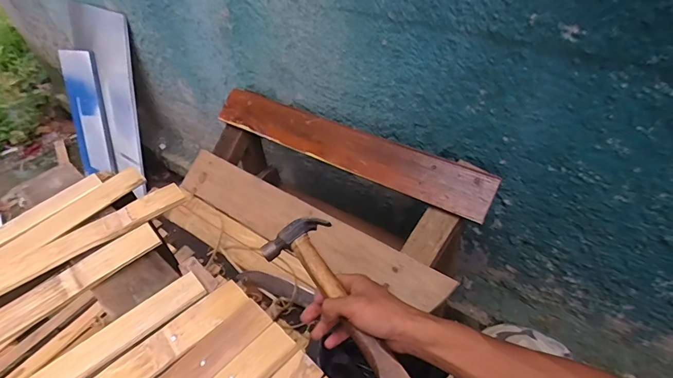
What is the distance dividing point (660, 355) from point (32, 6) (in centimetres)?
212.0

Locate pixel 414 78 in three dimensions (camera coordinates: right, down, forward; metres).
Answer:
(0.138, -0.195, 0.702)

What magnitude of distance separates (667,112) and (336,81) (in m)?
0.543

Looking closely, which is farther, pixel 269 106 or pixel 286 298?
pixel 269 106

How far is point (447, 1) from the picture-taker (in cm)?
56.9

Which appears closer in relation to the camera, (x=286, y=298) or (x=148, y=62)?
(x=286, y=298)

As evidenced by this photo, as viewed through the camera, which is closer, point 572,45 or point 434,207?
point 572,45

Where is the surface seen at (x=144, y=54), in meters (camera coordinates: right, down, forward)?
(-0.580, -0.407, 1.202)

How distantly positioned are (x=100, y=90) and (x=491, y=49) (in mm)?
1249

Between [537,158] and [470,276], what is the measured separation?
40.9cm

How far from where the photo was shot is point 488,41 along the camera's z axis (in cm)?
58.2

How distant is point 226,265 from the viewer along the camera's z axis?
0.800 metres

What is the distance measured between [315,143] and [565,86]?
45.1cm

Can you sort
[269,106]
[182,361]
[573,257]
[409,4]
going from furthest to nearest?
[269,106] → [573,257] → [409,4] → [182,361]

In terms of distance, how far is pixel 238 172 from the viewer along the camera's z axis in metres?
0.869

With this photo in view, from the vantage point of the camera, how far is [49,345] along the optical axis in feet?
2.342

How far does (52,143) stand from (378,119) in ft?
5.559

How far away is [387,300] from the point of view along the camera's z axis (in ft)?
1.420

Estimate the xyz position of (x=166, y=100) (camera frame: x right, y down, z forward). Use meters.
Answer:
(-0.565, -0.296, 1.324)

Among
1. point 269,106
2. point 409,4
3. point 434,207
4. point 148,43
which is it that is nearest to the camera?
point 409,4

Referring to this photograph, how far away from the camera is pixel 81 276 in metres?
0.342

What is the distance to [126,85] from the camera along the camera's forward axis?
48.34 inches

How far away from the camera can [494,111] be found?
666mm
